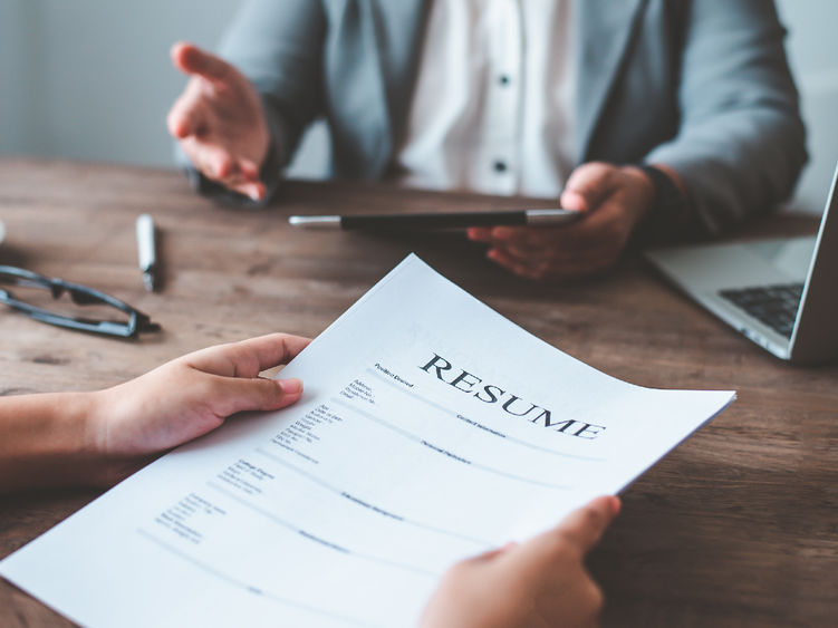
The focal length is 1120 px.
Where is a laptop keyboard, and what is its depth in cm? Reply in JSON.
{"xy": [769, 305], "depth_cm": 127.6}
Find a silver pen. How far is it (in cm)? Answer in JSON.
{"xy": [147, 251], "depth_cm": 135.5}
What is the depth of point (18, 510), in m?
0.962
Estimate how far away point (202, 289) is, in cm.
130.4
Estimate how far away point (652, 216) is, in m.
1.483
